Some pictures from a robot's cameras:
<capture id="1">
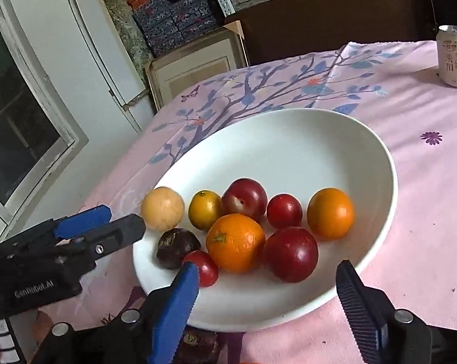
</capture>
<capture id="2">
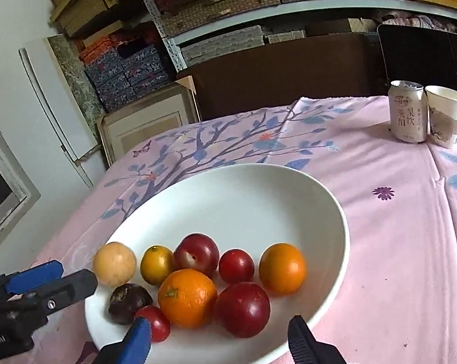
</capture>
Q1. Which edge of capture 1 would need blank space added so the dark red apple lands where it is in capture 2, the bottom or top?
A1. top

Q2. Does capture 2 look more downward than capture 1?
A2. no

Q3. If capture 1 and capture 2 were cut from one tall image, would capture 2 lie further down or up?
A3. up

